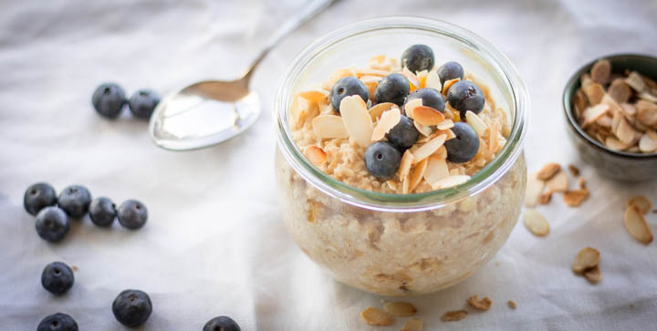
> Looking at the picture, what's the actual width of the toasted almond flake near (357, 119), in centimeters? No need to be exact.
1cm
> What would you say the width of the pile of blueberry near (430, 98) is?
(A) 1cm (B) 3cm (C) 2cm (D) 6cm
D
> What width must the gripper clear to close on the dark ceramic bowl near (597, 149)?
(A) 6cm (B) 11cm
A
